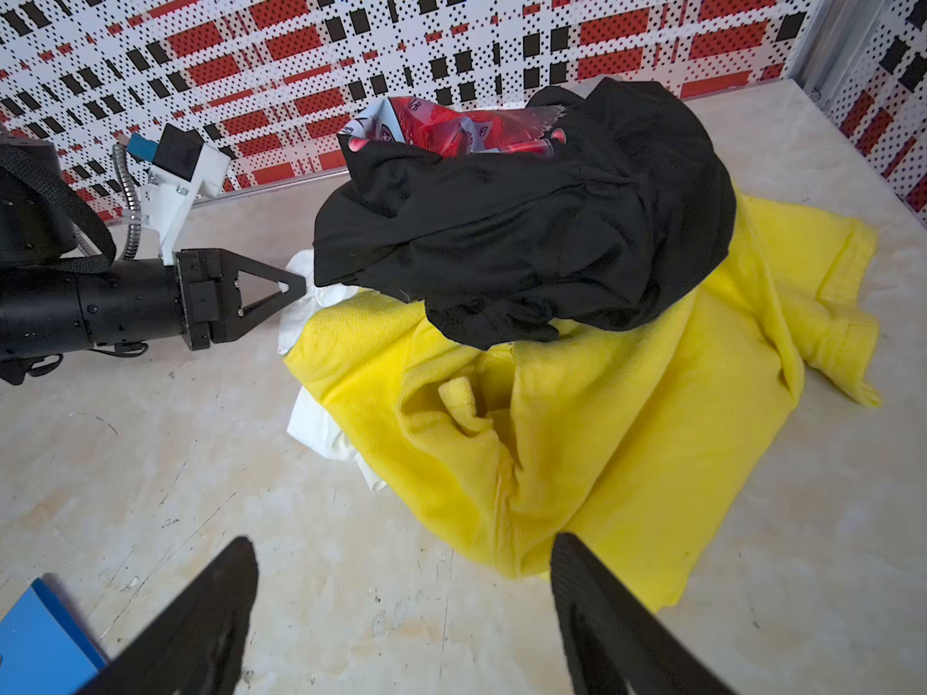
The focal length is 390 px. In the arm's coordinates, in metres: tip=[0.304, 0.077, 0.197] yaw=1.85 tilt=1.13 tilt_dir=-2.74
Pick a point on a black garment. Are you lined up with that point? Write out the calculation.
Black garment: at (522, 240)
Going straight down, the gripper lands at: (480, 616)
Gap right in the picture ≈ 0.054 m
Gap up in the picture ≈ 0.136 m
Picture right, in the arm's axes = (cos(yaw), sin(yaw)) = (cos(1.85), sin(1.85)) = (-0.276, 0.961)
Picture up, in the arm's axes = (-sin(yaw), cos(yaw)) = (-0.961, -0.276)
Move = gap right · picture right + gap up · picture up = 0.054 · (-0.276, 0.961) + 0.136 · (-0.961, -0.276) = (-0.146, 0.014) m
Target = tip + move = (0.304, 0.077) + (-0.146, 0.014) = (0.158, 0.091) m
Distance to move = √((-0.146)² + 0.014²) = 0.147 m
Lined up (within 0.02 m)? 0.147 ≥ 0.02, so no
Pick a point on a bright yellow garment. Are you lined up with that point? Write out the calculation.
Bright yellow garment: at (603, 435)
Going straight down, the gripper lands at: (480, 616)
Gap right in the picture ≈ 0.081 m
Gap up in the picture ≈ 0.067 m
Picture right, in the arm's axes = (cos(yaw), sin(yaw)) = (cos(1.85), sin(1.85)) = (-0.276, 0.961)
Picture up, in the arm's axes = (-sin(yaw), cos(yaw)) = (-0.961, -0.276)
Move = gap right · picture right + gap up · picture up = 0.081 · (-0.276, 0.961) + 0.067 · (-0.961, -0.276) = (-0.087, 0.059) m
Target = tip + move = (0.304, 0.077) + (-0.087, 0.059) = (0.217, 0.136) m
Distance to move = √((-0.087)² + 0.059²) = 0.105 m
Lined up (within 0.02 m)? 0.105 ≥ 0.02, so no
